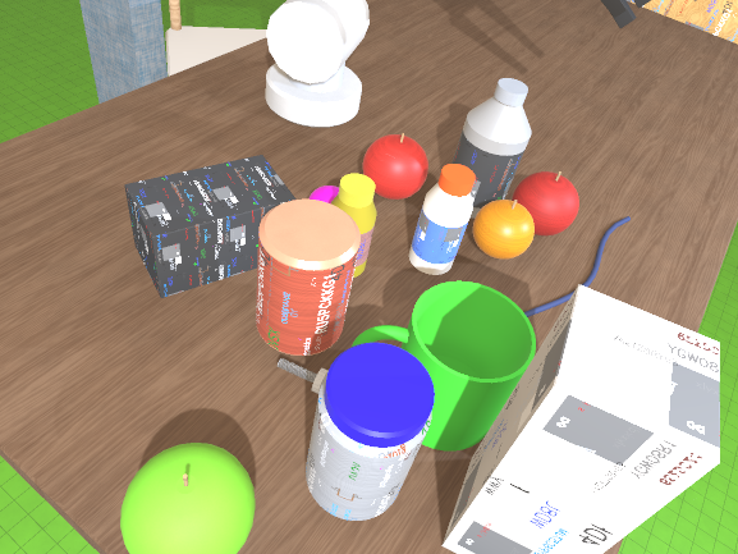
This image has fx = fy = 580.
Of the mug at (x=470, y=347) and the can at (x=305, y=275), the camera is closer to the can.
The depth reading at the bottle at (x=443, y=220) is 51.7 cm.
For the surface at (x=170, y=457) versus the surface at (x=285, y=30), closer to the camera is the surface at (x=170, y=457).
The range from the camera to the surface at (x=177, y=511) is 31.8 cm.
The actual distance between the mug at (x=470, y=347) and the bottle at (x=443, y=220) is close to 11.5 cm.
